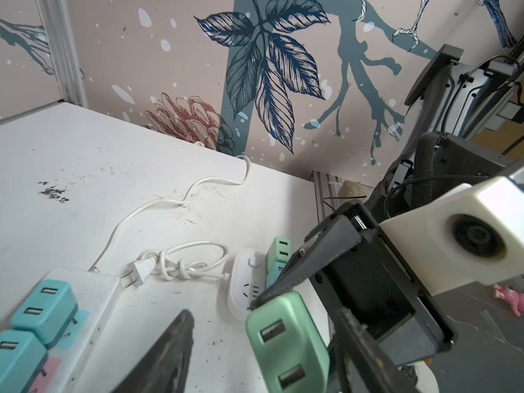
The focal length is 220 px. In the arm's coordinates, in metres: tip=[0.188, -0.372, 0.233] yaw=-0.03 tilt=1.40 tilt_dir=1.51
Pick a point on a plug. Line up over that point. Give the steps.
Plug: at (286, 339)
Where the gripper would land: (253, 334)
Offset right in the picture ≈ 0.014 m
Offset up in the picture ≈ -0.003 m
Picture right, in the arm's axes = (cos(yaw), sin(yaw)) = (cos(-0.03), sin(-0.03)) = (1.000, -0.030)
Picture up, in the arm's axes = (-sin(yaw), cos(yaw)) = (0.030, 1.000)
Move = offset right · picture right + offset up · picture up = 0.014 · (1.000, -0.030) + (-0.003) · (0.030, 1.000) = (0.014, -0.003) m
Goal = tip + move = (0.188, -0.372) + (0.014, -0.003) = (0.202, -0.375) m
Distance to move = √(0.014² + (-0.003)²) = 0.014 m
Lined up already (within 0.02 m)? 0.014 < 0.02, so yes
